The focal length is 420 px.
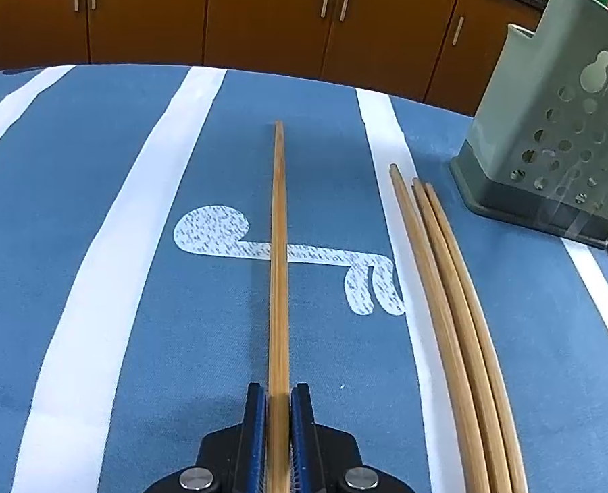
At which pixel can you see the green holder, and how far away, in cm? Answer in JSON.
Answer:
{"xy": [577, 139], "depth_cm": 19.4}

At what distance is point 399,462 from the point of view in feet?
0.396

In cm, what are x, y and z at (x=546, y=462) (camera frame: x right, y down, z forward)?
(9.7, 8.0, 12.7)

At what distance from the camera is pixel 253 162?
0.738 ft

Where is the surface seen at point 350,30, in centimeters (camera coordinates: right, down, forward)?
(15.6, -69.3, 120.3)

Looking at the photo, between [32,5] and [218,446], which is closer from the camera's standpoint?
[218,446]

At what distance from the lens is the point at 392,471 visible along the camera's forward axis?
11.8cm

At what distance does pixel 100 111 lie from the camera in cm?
24.4

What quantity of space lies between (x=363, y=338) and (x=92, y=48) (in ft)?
4.574

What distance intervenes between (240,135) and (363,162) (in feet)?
0.248

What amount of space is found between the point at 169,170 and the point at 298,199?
6.9cm

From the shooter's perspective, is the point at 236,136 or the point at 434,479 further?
the point at 236,136

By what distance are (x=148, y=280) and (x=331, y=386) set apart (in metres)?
0.080

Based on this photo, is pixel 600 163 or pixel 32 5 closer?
pixel 600 163

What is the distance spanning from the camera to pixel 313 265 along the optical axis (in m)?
0.178

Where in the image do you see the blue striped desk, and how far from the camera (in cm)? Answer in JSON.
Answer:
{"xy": [9, 295], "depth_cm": 13.5}

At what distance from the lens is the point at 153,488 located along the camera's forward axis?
0.212 feet

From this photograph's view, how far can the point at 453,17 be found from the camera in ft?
3.846

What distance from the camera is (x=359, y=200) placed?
0.219 meters
